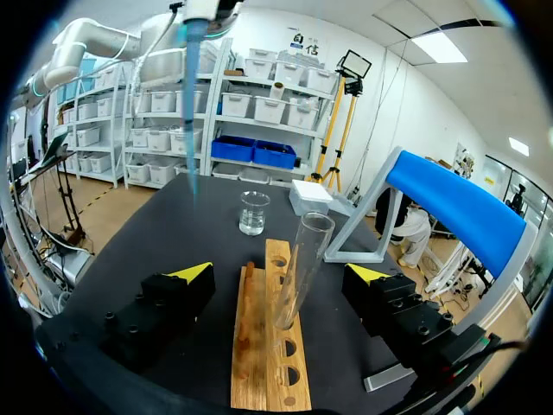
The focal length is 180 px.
Give me the depth of the surface at (283, 147). Use a full sentence. Answer: Looking through the camera, the surface at (283, 147) is about 214.5 centimetres away.
how far is it the surface at (340, 222) to the surface at (222, 249)
Use a full sentence. Answer: The estimated distance from the surface at (222, 249) to the surface at (340, 222) is 36.2 centimetres.
How far is the surface at (222, 249) from where the picture was taken? Use a full sentence. Answer: The surface at (222, 249) appears at a camera distance of 34.6 centimetres.
From the viewpoint of this shot, is the surface at (295, 301) under 30 centimetres away? Answer yes or no. Answer: yes
What's the range from the camera to the surface at (307, 205)? Use a full sentence. Answer: From the lens, the surface at (307, 205) is about 52.3 centimetres away.
Give me the range from the camera to the surface at (340, 222). Use a full sentence. Answer: The camera is separated from the surface at (340, 222) by 54.1 centimetres.
So how far away from us is the surface at (302, 143) in this picture? Use a full sentence. Answer: In this image, the depth of the surface at (302, 143) is roughly 227.5 centimetres.
